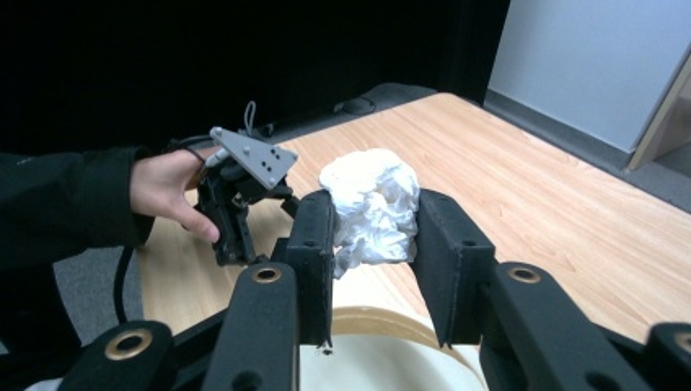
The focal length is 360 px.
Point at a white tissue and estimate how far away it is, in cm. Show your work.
Position in the image: (367, 180)
Opposite edges: (364, 152), (381, 261)
Size in pixels = √((381 - 364)² + (261 - 152)²) = 110 px
Actual size ≈ 3.2 cm
Depth = focal length × actual size / size in pixels = 360 × 3.2 / 110 = 10.5 cm
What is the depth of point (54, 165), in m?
0.31
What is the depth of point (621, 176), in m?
1.38
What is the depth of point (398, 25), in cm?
161.9
